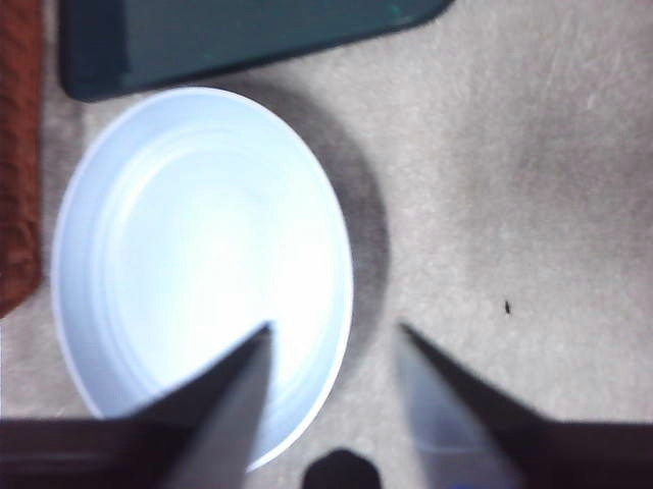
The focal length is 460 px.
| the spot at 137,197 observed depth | 28.6 cm |
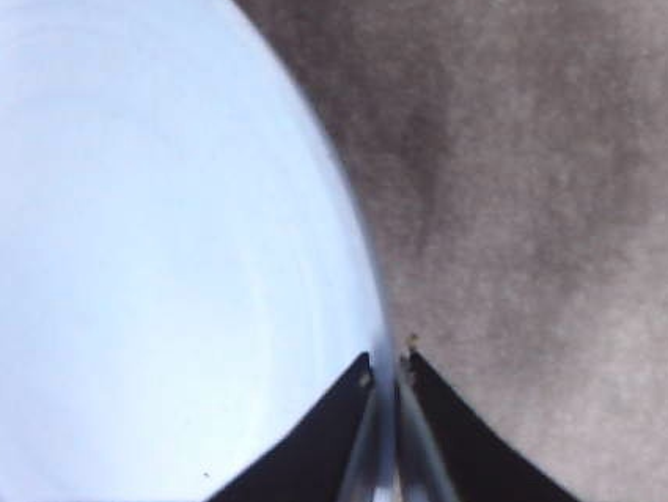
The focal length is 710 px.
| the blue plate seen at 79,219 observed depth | 18.4 cm |
